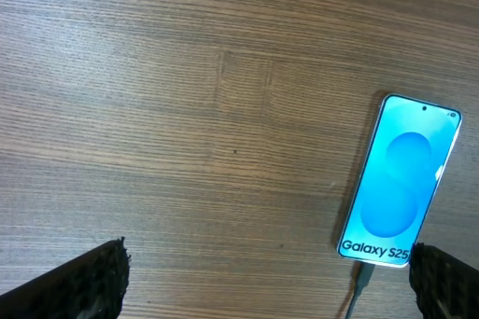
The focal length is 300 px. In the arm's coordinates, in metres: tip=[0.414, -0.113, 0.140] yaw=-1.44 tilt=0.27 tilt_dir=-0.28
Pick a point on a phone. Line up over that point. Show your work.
Phone: pixel (416, 128)
Spot straight below the gripper: (253, 156)
Offset right in the picture ≈ 0.132 m
Offset up in the picture ≈ 0.024 m
Picture right, in the arm's axes = (cos(yaw), sin(yaw)) = (cos(-1.44), sin(-1.44)) = (0.130, -0.991)
Picture up, in the arm's axes = (-sin(yaw), cos(yaw)) = (0.991, 0.130)
Move = offset right × picture right + offset up × picture up = 0.132 × (0.130, -0.991) + 0.024 × (0.991, 0.130) = (0.041, -0.128) m
Goal = tip + move = (0.414, -0.113) + (0.041, -0.128) = (0.455, -0.241) m
Distance to move = √(0.041² + (-0.128)²) = 0.134 m
Lined up to begin with (within 0.02 m)? 0.134 ≥ 0.02, so no
